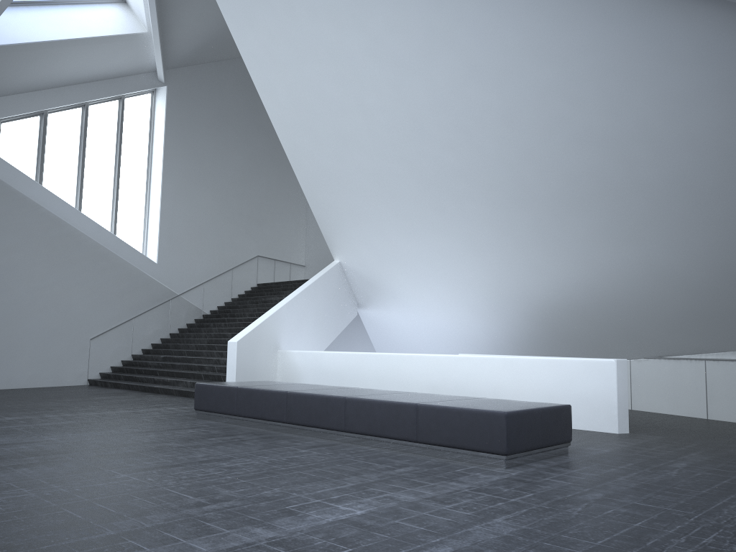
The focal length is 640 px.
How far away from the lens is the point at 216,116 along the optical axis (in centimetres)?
2301

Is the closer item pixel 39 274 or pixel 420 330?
pixel 39 274

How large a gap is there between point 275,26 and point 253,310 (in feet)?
33.6

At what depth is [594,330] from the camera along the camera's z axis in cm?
1354

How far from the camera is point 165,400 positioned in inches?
526

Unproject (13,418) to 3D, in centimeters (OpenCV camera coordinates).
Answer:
(-545, 219, 980)

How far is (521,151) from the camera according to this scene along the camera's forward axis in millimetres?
10984

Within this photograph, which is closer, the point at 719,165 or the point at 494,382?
the point at 719,165

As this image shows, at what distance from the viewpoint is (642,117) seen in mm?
9047

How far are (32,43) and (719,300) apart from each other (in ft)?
50.2

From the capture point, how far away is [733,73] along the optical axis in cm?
782

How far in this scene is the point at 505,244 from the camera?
13218 millimetres

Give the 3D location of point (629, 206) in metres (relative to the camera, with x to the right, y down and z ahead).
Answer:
(4.27, -1.13, 10.41)

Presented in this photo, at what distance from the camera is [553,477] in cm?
605

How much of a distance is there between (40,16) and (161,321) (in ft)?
30.4

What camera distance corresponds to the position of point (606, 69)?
29.0 ft

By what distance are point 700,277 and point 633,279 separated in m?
1.25

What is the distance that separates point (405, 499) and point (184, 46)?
1859cm

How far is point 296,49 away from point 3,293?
950cm

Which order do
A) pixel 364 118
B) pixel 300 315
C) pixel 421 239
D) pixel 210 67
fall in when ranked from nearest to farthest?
pixel 364 118 → pixel 421 239 → pixel 300 315 → pixel 210 67

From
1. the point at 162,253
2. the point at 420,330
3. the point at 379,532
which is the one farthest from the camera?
the point at 162,253

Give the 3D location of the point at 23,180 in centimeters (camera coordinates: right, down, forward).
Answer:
(-879, -243, 1626)

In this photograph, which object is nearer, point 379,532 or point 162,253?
point 379,532
